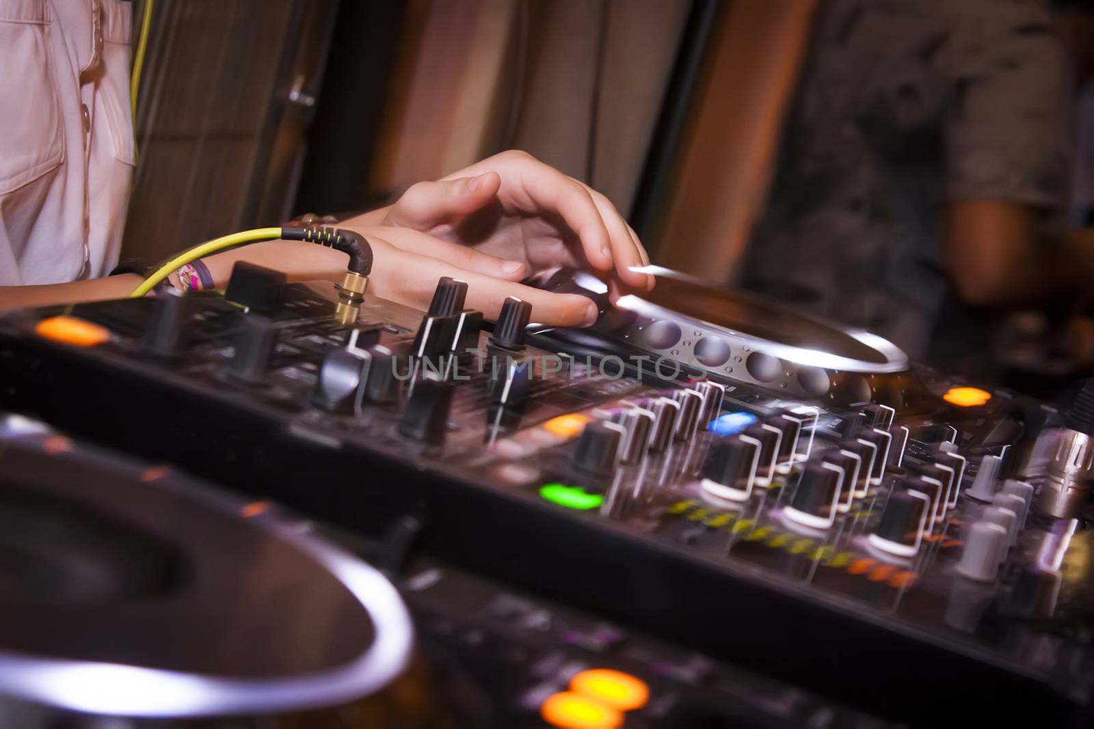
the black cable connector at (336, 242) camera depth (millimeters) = 716
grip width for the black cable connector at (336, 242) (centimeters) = 1
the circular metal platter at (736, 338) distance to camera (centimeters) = 77
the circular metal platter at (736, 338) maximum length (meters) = 0.19
